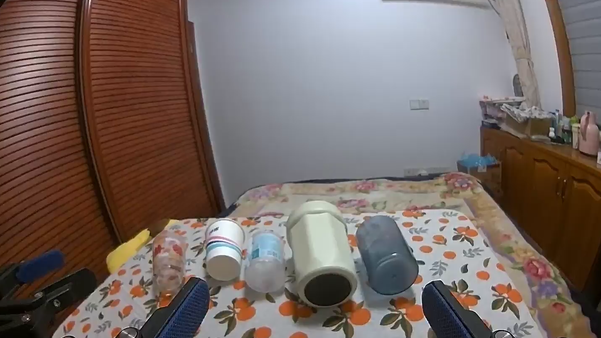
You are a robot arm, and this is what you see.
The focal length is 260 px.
The estimated width of the blue tumbler is 6 centimeters.
The camera's distance to the blue tumbler comes out to 28 centimeters.
